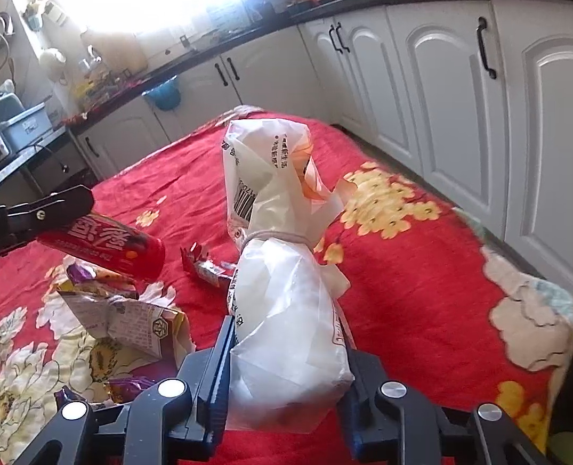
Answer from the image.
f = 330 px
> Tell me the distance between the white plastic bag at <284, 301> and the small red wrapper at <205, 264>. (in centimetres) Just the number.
15.8
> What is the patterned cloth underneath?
The colorful wrappers
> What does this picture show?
It shows a black gripper at a crumpled, pale plastic wrapper over a red floral cloth, with white cabinets behind.
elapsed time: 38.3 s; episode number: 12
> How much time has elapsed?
38.3 s
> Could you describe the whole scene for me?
A crumpled, whitish plastic bag or wrapper is held up by a black gripper above a red cloth with a yellow and cream floral pattern. Several other crumpled wrappers and a shiny red item lie to the left. White cabinets with dark handles and a dark countertop are in the background.
